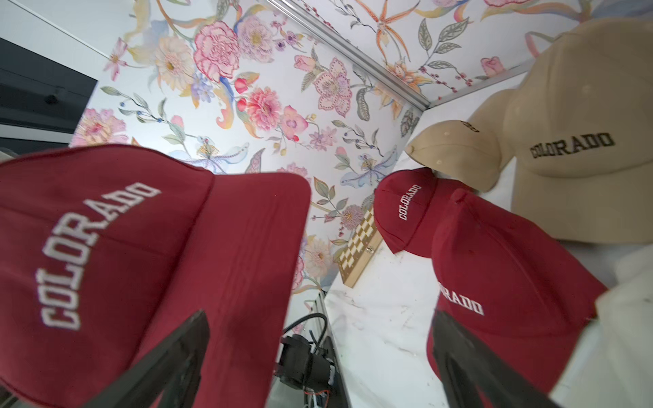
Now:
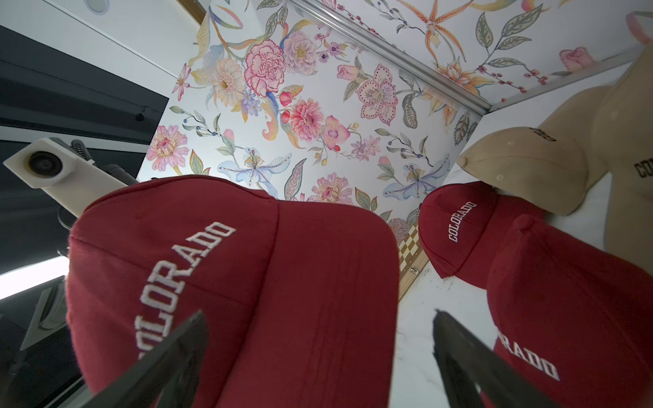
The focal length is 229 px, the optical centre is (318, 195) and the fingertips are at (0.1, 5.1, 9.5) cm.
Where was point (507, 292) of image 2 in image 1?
[447, 253]
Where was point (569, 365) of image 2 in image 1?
[490, 303]
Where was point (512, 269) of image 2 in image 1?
[451, 233]
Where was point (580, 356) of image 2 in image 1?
[496, 294]
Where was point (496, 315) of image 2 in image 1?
[439, 273]
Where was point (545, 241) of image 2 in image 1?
[473, 208]
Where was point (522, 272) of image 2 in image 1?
[458, 235]
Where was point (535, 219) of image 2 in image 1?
[467, 192]
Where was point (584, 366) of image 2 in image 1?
[499, 301]
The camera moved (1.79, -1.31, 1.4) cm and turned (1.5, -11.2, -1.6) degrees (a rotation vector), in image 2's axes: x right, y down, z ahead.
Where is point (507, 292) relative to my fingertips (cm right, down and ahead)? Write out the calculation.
Same point in image 1: (447, 253)
Lens distortion: small, but non-square pixels can throw off triangulation
Depth by eye ≈ 21.2 cm
Right of the camera ≈ 17.6 cm
Down from the camera ≈ 8.4 cm
Offset = (right, down, depth) - fingertips = (17.6, 8.4, 21.2) - (0.1, 5.1, 9.5) = (17.5, 3.3, 11.7) cm
Is that point where the fingertips would close? no
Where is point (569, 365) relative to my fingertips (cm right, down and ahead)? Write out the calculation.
Same point in image 1: (490, 303)
Lens distortion: small, but non-square pixels can throw off triangulation
Depth by eye ≈ 18.4 cm
Right of the camera ≈ 20.2 cm
Down from the camera ≈ 12.8 cm
Offset = (right, down, depth) - fingertips = (20.2, 12.8, 18.4) - (0.1, 5.1, 9.5) = (20.1, 7.7, 8.9) cm
Is that point where the fingertips would close? no
